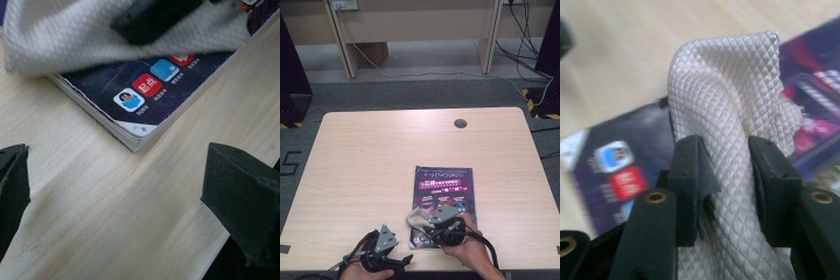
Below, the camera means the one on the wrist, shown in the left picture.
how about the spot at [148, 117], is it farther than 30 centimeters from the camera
no
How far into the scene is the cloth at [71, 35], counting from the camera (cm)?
about 12.1 centimeters
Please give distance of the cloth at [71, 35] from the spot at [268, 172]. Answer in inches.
about 4.0 inches
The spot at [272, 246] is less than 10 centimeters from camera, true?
yes
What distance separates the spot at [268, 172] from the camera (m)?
about 0.077 meters
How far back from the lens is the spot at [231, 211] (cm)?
about 8.4 centimeters
